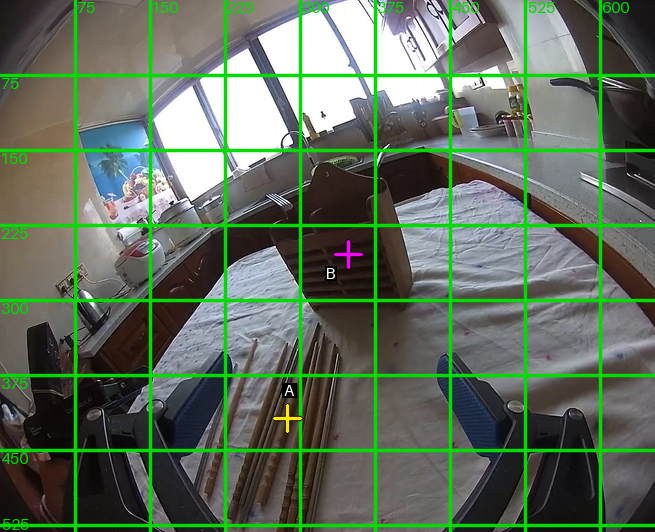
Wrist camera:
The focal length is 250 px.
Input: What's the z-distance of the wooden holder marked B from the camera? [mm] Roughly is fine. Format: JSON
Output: {"answer_mm": 259}
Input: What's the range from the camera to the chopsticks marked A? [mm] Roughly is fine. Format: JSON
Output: {"answer_mm": 203}
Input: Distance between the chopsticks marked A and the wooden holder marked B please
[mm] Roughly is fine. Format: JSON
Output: {"answer_mm": 172}
